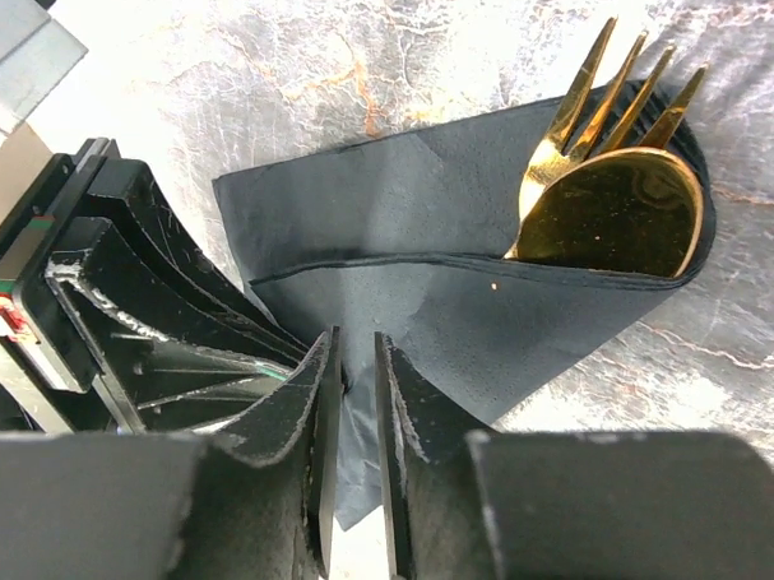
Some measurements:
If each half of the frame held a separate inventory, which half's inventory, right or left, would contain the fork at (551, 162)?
right
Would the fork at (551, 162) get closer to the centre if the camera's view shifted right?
yes
